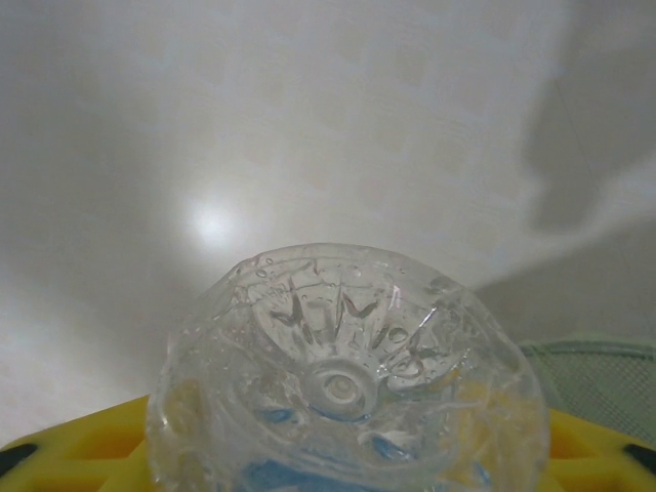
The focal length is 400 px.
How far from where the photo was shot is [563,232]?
0.311 meters

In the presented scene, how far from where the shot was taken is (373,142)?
301 millimetres

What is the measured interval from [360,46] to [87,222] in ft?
0.891

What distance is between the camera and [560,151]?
0.946 ft

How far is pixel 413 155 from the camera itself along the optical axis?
0.988 feet

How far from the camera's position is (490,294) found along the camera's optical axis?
0.337 metres

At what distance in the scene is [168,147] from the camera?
318 millimetres

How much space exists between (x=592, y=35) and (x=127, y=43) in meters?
0.320

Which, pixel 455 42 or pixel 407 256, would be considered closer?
pixel 455 42

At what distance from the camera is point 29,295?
0.392 metres

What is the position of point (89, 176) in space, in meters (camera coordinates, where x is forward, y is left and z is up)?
(0.335, 0.199, 0.061)

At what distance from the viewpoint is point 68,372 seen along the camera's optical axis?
1.398 feet

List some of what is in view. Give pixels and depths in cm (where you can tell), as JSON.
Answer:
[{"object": "pale wall", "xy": [309, 114], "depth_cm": 29.8}, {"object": "clear bottle", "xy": [343, 380]}]

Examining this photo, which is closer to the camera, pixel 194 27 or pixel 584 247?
pixel 194 27

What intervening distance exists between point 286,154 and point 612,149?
23.6 centimetres

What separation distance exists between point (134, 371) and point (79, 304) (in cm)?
8.7

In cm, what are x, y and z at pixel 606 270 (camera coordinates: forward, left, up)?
(31.8, -22.2, -1.6)

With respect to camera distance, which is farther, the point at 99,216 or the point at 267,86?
the point at 99,216
